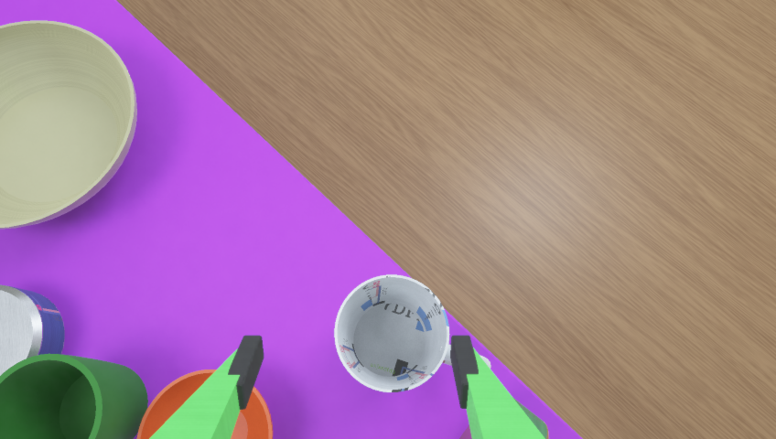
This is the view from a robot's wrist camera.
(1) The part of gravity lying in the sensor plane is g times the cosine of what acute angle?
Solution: 73 deg
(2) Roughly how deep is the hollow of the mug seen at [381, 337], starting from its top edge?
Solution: 8.4 centimeters
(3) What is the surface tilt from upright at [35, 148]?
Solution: 90 deg
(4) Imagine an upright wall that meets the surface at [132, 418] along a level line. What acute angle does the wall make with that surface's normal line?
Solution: 85 deg
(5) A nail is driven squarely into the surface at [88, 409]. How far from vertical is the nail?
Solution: 0 deg
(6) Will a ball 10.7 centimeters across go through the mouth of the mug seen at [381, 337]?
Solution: No
